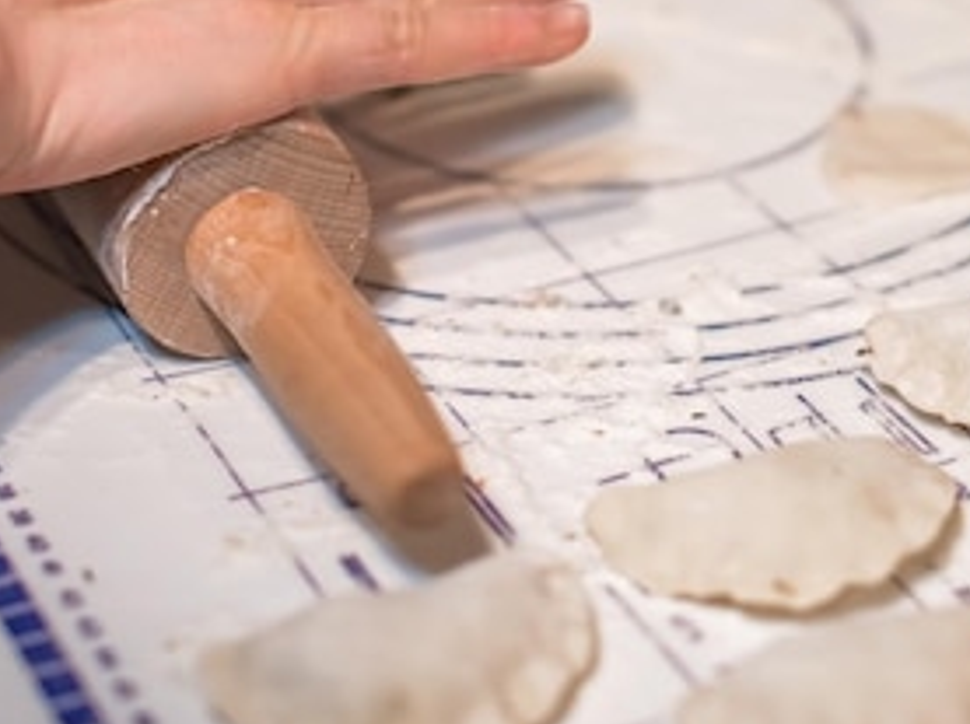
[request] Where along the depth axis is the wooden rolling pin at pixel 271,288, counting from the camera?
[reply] 89.9 cm.
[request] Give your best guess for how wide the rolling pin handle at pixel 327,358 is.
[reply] 3.1 cm.
